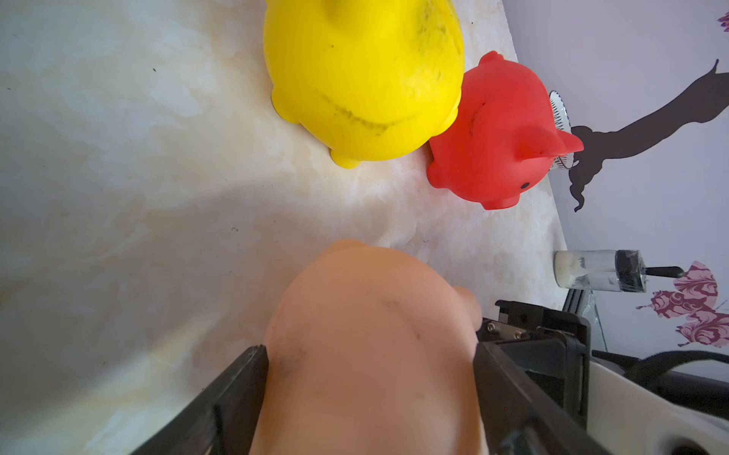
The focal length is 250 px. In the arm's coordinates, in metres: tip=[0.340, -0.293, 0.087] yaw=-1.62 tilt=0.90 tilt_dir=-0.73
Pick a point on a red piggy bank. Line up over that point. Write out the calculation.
Red piggy bank: at (502, 143)
Where the gripper would land: (367, 362)
Error right in the picture ~ 0.132 m
Error up in the picture ~ 0.122 m
Picture right, in the arm's axes = (cos(yaw), sin(yaw)) = (cos(-1.62), sin(-1.62)) = (-0.049, -0.999)
Picture up, in the arm's axes = (-sin(yaw), cos(yaw)) = (0.999, -0.049)
Move = error right * picture right + error up * picture up = 0.132 * (-0.049, -0.999) + 0.122 * (0.999, -0.049) = (0.115, -0.138) m
New position = tip + move = (0.340, -0.293) + (0.115, -0.138) = (0.455, -0.431) m
Distance to move = sqrt(0.115**2 + (-0.138)**2) = 0.180 m
Lined up before the move (within 0.02 m)? 0.180 >= 0.02, so no
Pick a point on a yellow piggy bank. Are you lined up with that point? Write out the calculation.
Yellow piggy bank: at (365, 62)
Where the gripper would land: (367, 362)
Error right in the picture ~ -0.006 m
Error up in the picture ~ 0.113 m
Picture right, in the arm's axes = (cos(yaw), sin(yaw)) = (cos(-1.62), sin(-1.62)) = (-0.049, -0.999)
Picture up, in the arm's axes = (-sin(yaw), cos(yaw)) = (0.999, -0.049)
Move = error right * picture right + error up * picture up = -0.006 * (-0.049, -0.999) + 0.113 * (0.999, -0.049) = (0.113, 0.000) m
New position = tip + move = (0.340, -0.293) + (0.113, 0.000) = (0.453, -0.293) m
Distance to move = sqrt(0.113**2 + 0.000**2) = 0.113 m
Lined up (within 0.02 m)? 0.113 >= 0.02, so no
